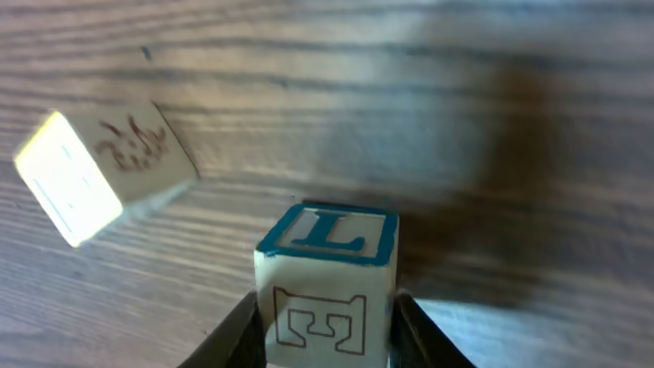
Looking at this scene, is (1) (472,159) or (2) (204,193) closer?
(1) (472,159)

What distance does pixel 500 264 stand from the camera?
92 mm

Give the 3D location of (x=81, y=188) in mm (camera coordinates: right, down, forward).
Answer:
(-66, 1, 95)

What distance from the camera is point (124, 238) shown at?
14.2 cm

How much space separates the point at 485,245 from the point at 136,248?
0.413 ft

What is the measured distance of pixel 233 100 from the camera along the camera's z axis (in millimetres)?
106

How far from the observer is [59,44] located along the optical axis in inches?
4.89

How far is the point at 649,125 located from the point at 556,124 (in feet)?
0.055

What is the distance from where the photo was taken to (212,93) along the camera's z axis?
0.354ft

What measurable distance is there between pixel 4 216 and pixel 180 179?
0.121 meters

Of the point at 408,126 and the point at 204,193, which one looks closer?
the point at 408,126

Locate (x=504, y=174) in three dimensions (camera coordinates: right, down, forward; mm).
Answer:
(43, -2, 86)

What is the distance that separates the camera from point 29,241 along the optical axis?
0.166m

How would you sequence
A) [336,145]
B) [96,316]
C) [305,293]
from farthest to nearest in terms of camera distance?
1. [96,316]
2. [336,145]
3. [305,293]

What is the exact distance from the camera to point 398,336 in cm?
8.2

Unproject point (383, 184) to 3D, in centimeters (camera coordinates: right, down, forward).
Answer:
(1.5, 0.0, 9.7)

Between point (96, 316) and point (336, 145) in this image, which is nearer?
point (336, 145)

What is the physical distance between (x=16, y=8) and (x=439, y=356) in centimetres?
17.2

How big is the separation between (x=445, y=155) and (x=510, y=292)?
1.58 inches

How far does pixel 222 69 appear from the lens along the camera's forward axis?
4.10 inches

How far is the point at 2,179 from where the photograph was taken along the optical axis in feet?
0.523

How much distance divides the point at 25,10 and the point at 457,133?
0.496 ft

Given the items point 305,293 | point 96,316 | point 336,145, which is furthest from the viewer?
point 96,316
